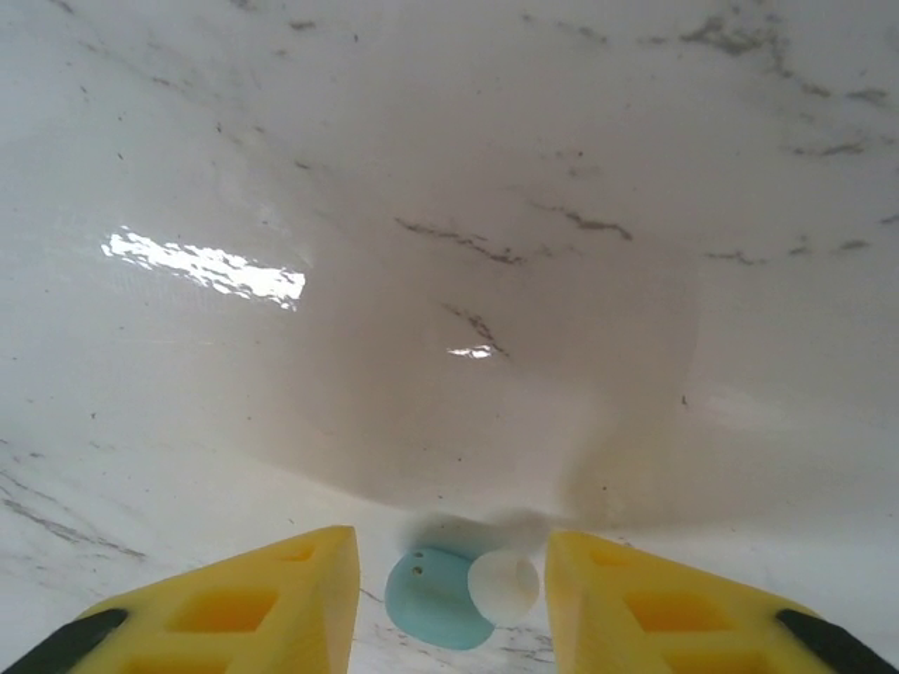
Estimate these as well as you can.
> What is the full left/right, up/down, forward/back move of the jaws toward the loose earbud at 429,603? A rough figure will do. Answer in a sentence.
The displacement from the fingertips to the loose earbud at 429,603 in the end-effector frame is 4 millimetres to the left, 9 millimetres down and 3 millimetres back.
